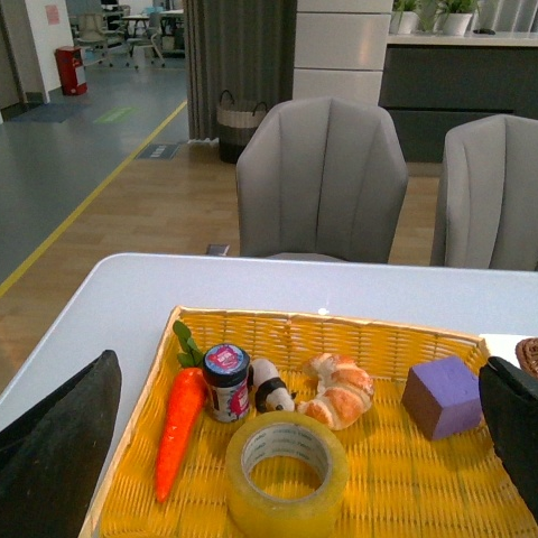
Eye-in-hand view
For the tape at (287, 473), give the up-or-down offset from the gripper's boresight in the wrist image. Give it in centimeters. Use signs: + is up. -32.8
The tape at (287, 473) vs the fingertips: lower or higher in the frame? lower
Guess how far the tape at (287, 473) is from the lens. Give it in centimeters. 44.9
